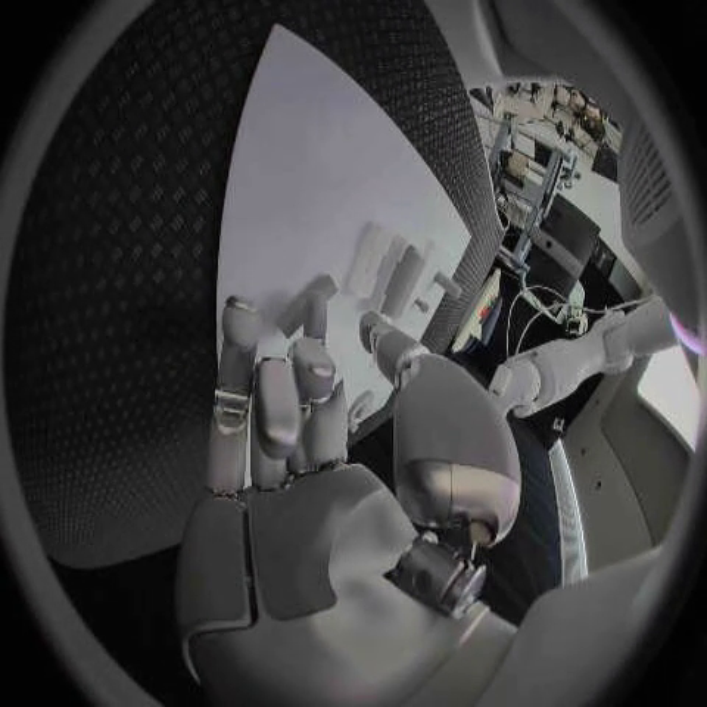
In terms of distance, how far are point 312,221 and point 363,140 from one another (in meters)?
0.058

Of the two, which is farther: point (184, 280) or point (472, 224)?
point (472, 224)

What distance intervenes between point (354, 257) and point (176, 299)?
13.5 centimetres

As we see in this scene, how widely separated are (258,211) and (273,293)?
48 millimetres

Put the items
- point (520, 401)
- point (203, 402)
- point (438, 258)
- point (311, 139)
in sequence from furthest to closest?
point (520, 401)
point (438, 258)
point (203, 402)
point (311, 139)

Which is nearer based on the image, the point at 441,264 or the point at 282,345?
the point at 282,345

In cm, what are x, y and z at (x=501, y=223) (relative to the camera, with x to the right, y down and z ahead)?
(42.2, -28.5, 40.2)

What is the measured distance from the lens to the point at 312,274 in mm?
145

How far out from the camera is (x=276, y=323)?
0.483 feet

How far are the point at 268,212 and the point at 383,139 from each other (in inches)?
3.74

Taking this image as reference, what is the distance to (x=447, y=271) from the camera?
0.304 m

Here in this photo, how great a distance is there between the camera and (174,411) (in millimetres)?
123

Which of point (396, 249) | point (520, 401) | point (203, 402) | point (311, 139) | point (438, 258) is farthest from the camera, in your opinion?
point (520, 401)

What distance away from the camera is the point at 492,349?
1932 millimetres

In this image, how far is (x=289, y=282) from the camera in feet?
0.444

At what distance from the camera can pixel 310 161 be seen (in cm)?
9.5

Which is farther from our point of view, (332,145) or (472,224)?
(472,224)

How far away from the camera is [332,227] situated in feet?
0.432

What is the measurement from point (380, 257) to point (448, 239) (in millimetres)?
157

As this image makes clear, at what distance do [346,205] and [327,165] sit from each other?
0.029 m

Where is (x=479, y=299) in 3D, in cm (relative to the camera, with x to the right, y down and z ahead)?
(89.3, -28.8, 115.1)

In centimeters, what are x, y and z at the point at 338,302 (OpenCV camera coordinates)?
(-0.9, -3.7, 17.9)

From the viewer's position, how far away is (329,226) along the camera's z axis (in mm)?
129
